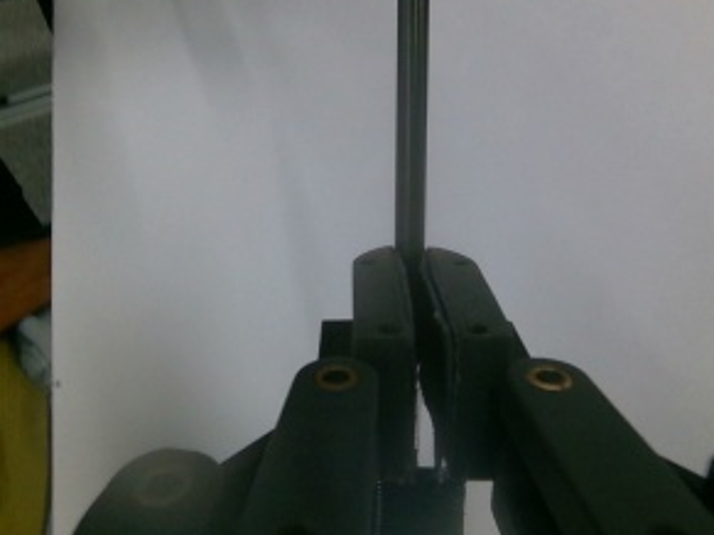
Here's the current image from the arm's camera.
Input: What's the range from the camera to pixel (391, 224) in millimetres?
Output: 237 mm
Input: camera to pixel (148, 57) distance pls
(Unit: millimetres)
Output: 305 mm
Input: What's the length of the vector from pixel (77, 339) to pixel (160, 109) in millimetres?
Output: 130 mm
Input: So how far is pixel (391, 224) from pixel (207, 364) in millimetres?
Output: 97 mm
Input: From where this photo was taken, how far away is pixel (160, 109) in millimetres?
Output: 284 mm
Input: Say the depth of pixel (111, 300). (Unit: millimetres)
Output: 233 mm
Input: Need to know the nearer one: pixel (271, 1) or pixel (207, 364).
Output: pixel (207, 364)
Input: Range to pixel (77, 339) in millimetres?
Output: 225 mm
